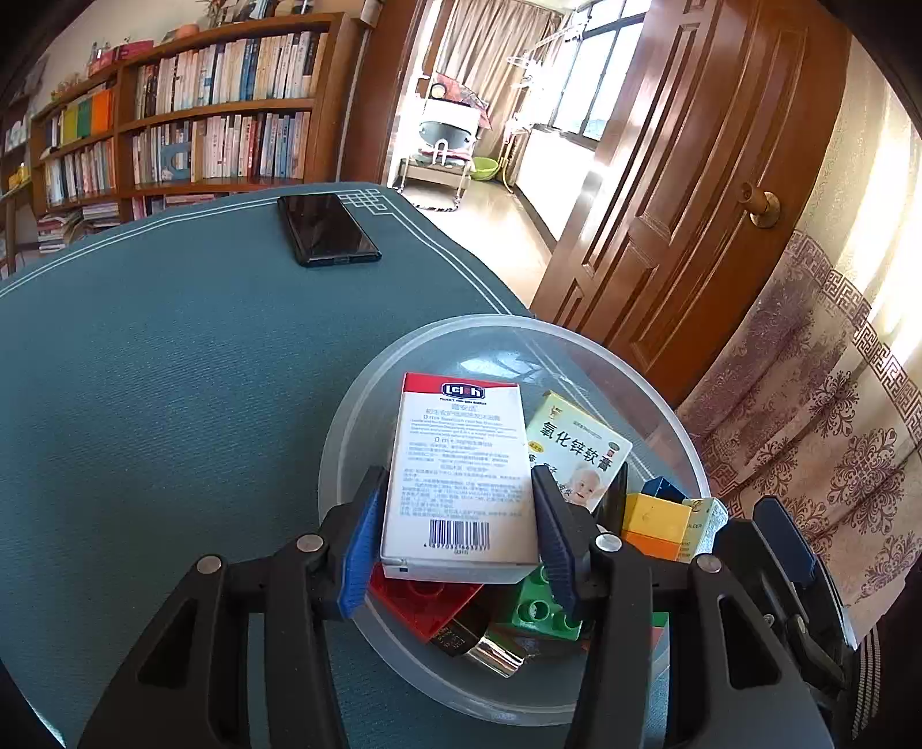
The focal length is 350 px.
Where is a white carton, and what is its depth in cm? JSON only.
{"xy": [459, 513], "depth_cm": 10.0}
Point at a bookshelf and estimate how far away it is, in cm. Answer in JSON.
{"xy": [328, 144], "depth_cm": 79.0}
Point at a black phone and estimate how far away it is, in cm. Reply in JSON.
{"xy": [324, 232], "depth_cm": 30.3}
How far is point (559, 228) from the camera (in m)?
2.667
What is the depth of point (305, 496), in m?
0.152
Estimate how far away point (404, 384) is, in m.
0.129
